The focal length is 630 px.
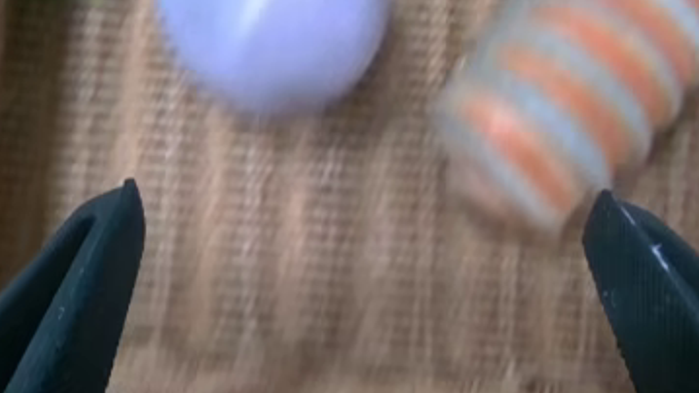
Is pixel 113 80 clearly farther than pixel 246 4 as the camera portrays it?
Yes

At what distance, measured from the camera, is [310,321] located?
21.2 centimetres

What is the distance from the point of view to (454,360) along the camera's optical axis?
21.4cm

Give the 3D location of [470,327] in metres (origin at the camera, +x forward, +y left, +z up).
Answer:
(0.216, -0.041, -0.045)

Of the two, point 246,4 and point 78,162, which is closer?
point 246,4

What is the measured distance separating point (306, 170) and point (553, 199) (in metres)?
0.080

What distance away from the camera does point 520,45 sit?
190 millimetres

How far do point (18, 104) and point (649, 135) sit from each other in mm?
205

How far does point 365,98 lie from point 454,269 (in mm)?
67

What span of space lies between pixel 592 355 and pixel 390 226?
0.083 meters

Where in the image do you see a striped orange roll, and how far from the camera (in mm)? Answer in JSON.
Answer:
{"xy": [614, 47], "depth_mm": 189}

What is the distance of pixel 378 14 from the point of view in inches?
7.66

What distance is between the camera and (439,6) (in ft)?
0.747

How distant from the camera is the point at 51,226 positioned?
20.7cm

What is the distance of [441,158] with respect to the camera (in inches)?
8.76

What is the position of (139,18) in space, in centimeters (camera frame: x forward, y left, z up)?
(21.7, 7.2, 6.1)

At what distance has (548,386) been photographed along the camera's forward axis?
216 mm
